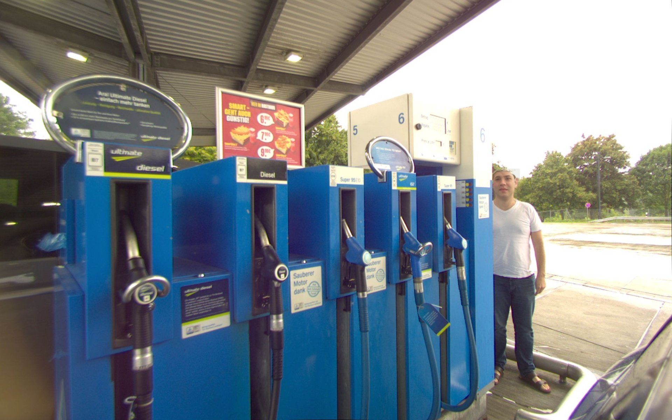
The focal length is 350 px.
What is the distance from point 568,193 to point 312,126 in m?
57.7

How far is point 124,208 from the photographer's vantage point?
1.48 metres

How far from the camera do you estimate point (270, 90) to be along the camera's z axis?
1520mm

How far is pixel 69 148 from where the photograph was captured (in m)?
2.00

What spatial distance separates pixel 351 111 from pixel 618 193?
59.5 m

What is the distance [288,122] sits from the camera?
165 cm

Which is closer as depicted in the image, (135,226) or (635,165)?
(135,226)

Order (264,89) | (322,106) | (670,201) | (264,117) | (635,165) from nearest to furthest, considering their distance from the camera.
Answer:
1. (264,117)
2. (264,89)
3. (322,106)
4. (670,201)
5. (635,165)

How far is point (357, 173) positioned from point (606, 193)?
60808 mm

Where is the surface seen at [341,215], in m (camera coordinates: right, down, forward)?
(0.05, 0.05, 1.90)

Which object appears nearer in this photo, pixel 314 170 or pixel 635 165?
pixel 314 170

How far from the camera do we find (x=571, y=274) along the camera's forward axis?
7668 mm

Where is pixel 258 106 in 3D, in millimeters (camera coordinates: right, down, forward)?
(-280, -365, 1332)

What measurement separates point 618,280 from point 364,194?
7935mm

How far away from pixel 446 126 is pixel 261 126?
1.00 meters

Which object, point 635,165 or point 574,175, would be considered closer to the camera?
point 574,175

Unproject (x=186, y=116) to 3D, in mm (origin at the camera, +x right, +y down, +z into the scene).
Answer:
(-476, -284, 1140)

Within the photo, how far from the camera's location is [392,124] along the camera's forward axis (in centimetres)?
207

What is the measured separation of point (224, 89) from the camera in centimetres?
142

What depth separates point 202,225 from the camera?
2.42 metres

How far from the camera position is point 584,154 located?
4998 centimetres

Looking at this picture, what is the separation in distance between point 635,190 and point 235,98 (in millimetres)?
61914

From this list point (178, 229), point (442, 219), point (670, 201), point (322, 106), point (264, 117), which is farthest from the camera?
point (670, 201)
